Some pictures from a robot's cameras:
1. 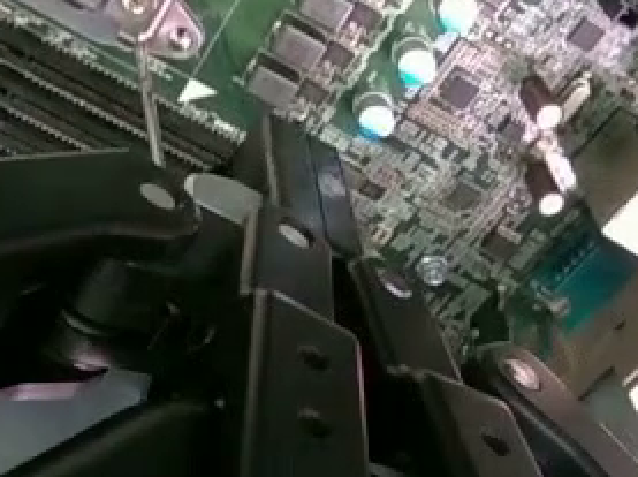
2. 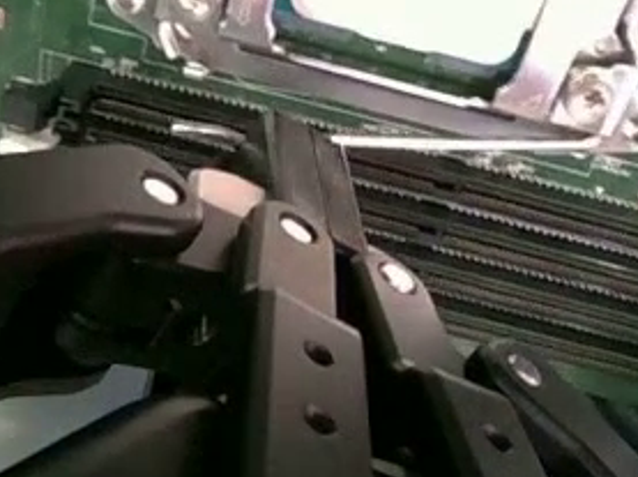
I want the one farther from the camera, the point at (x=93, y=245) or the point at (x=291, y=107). the point at (x=291, y=107)
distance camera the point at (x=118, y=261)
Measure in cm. 10.7 cm
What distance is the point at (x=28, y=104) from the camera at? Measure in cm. 15.6 cm
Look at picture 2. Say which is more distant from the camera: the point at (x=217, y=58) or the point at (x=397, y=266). the point at (x=217, y=58)
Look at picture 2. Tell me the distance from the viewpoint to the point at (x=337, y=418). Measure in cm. 8.8 cm
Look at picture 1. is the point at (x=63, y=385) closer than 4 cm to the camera no
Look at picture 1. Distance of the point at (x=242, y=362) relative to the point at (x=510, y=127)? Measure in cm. 13.5 cm
